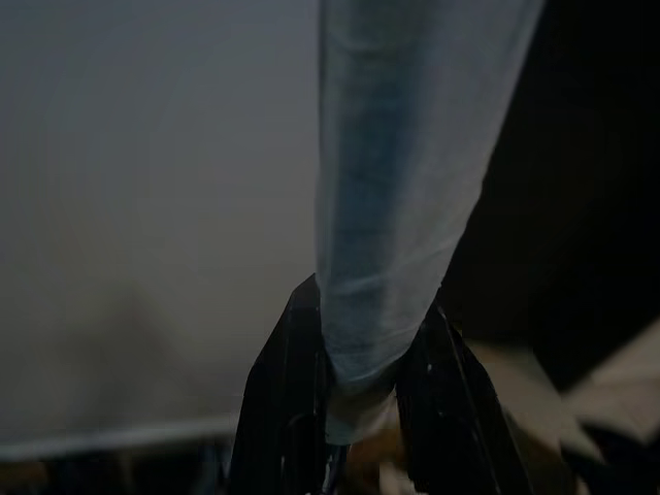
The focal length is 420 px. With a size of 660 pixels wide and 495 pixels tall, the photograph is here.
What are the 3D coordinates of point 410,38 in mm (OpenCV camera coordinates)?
(11, -31, 62)

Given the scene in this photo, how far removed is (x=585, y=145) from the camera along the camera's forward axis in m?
0.827

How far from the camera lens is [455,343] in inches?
2.94

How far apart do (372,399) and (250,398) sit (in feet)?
0.095

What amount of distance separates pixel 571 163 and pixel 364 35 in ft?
2.998

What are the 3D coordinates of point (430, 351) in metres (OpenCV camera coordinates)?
(0.017, 0.018, 0.072)

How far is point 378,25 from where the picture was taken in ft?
0.200

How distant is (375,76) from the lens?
65mm

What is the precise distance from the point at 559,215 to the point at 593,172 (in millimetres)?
105

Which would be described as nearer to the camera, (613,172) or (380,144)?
(380,144)

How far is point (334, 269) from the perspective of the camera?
6.3 centimetres

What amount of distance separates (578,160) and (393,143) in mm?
914

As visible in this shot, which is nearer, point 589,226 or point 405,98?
point 405,98

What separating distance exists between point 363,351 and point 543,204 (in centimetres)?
90.0

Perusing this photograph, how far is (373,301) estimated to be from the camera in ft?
0.212

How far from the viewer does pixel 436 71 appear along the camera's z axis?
0.064 meters

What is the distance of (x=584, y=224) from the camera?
2.942 feet

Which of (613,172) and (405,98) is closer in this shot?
(405,98)

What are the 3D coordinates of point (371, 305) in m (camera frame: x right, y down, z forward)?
(0.006, 0.009, 0.065)

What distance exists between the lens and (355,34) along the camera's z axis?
0.205ft
